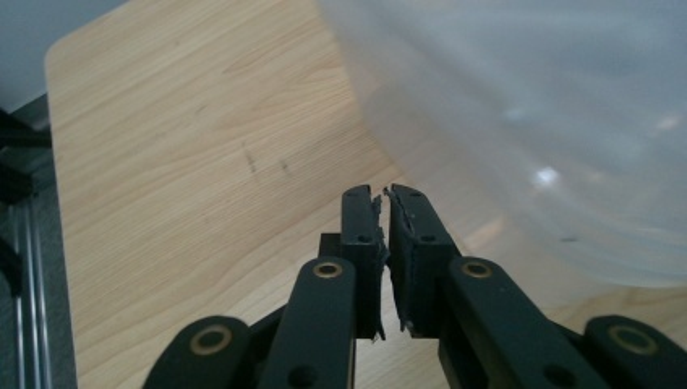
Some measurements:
Query: Point (x=559, y=141) from the box wall at (x=525, y=122), distance? Use a full sentence.
Result: The estimated distance from the box wall at (x=525, y=122) to point (x=559, y=141) is 0.9 inches.
Query: From the camera, how far is the box wall at (x=525, y=122)? Use a full sentence.
Result: The camera's distance to the box wall at (x=525, y=122) comes out to 8.6 inches.
Query: How far away from the viewer does point (x=60, y=256) sit? Use a full sentence.
Result: The z-distance from the camera to point (x=60, y=256) is 40.3 inches.
Query: depth from camera for point (x=629, y=271)
Use a full sentence.
Result: Measured from the camera, point (x=629, y=271) is 6.7 inches away.
Query: Depth of point (x=629, y=234) from the viewer? Use a full sentence.
Result: The distance from the camera to point (x=629, y=234) is 7.0 inches.
Query: If you stretched a string from point (x=629, y=234) straight to point (x=370, y=300), how long would it be? Use a full sentence.
Result: The distance separating point (x=629, y=234) and point (x=370, y=300) is roughly 6.7 inches.
